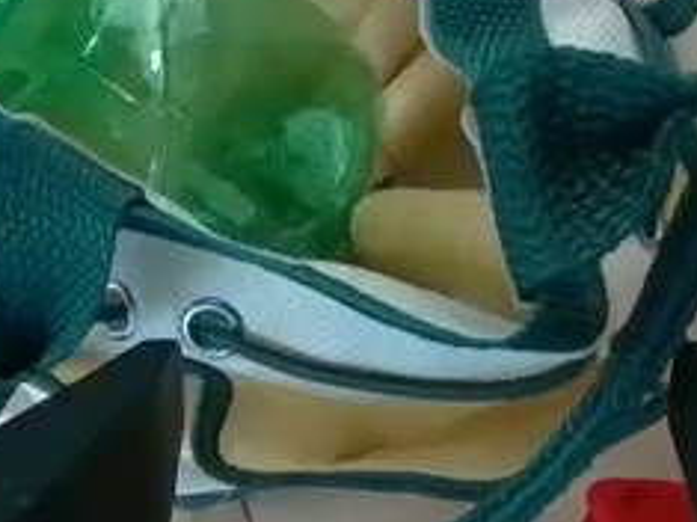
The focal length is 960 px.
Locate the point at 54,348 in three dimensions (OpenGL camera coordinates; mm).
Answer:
(-42, -12, -137)

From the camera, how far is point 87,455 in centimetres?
7.8

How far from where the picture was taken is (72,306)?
13.7 centimetres

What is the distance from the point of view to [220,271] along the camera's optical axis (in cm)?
14.3

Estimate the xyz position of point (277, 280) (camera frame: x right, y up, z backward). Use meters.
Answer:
(-0.011, -0.003, -0.143)

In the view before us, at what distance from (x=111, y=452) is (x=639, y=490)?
0.463 feet

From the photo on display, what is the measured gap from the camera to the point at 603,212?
0.406 feet

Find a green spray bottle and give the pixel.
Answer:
[164,72]

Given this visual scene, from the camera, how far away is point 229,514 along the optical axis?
0.879 ft

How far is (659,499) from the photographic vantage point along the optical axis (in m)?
0.19

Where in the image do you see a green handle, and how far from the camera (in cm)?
(576,158), 12.2 cm

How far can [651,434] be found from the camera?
221mm

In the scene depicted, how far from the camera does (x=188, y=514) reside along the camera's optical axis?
0.27 metres

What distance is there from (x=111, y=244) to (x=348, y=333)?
1.46 inches
